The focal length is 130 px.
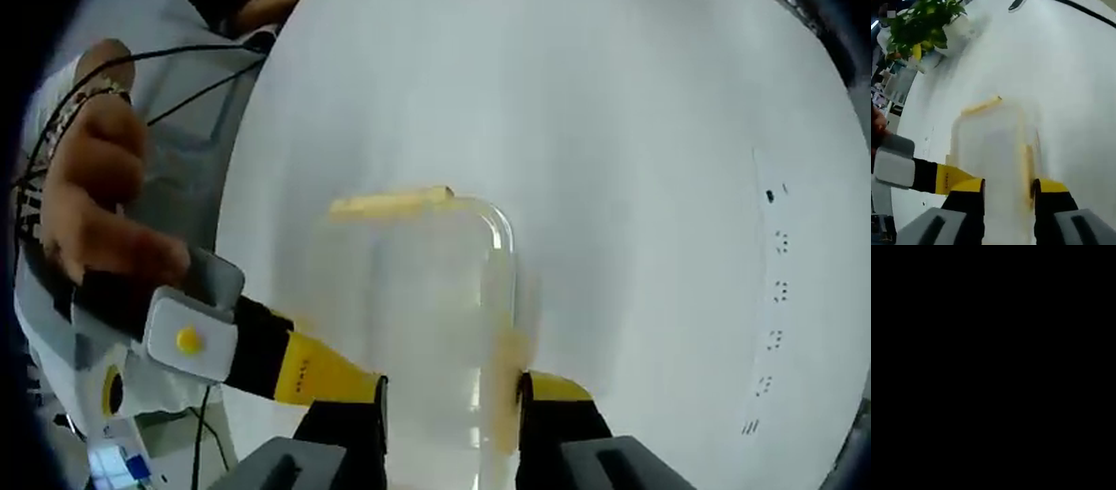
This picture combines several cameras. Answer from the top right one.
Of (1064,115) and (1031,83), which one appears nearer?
(1064,115)

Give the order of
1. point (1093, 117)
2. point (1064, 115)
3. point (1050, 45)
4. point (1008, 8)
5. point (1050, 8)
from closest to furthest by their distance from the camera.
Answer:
1. point (1093, 117)
2. point (1064, 115)
3. point (1050, 45)
4. point (1050, 8)
5. point (1008, 8)

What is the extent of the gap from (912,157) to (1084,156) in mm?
185

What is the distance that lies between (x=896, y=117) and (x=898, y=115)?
0.079 m

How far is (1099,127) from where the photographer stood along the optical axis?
5.10 inches

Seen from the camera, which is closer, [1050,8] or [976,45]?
[1050,8]

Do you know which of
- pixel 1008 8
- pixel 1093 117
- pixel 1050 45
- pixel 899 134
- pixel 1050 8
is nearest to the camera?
pixel 1093 117

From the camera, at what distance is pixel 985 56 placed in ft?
1.107

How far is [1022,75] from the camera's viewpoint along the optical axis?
234 mm

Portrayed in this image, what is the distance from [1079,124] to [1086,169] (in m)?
0.062

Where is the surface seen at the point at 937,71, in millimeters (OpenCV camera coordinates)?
(-267, -234, 552)

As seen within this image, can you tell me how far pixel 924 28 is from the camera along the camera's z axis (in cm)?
32.1

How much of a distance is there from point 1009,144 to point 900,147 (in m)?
0.155

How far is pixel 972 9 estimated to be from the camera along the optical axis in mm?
770

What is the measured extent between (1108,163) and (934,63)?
0.735 m

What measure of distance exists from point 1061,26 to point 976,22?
487 millimetres

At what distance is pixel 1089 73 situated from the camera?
154 mm

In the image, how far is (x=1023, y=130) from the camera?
19.7 centimetres

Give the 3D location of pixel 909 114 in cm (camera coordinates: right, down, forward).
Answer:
(-48.1, -3.9, 64.5)

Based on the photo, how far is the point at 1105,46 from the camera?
0.458 feet

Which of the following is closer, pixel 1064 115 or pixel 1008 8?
pixel 1064 115

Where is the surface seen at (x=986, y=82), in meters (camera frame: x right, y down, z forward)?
(-0.018, -0.090, 0.291)

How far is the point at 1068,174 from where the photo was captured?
0.139m
